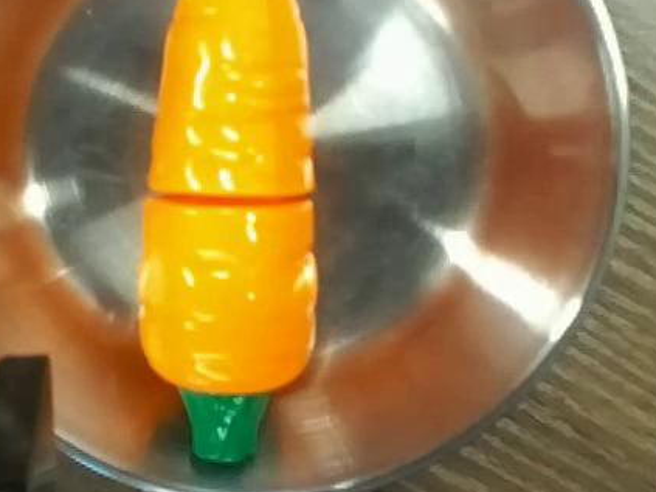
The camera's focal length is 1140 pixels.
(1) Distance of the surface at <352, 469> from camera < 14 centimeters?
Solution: nope
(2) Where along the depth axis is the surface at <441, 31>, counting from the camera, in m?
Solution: 0.232
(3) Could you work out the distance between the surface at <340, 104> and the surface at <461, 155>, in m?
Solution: 0.026
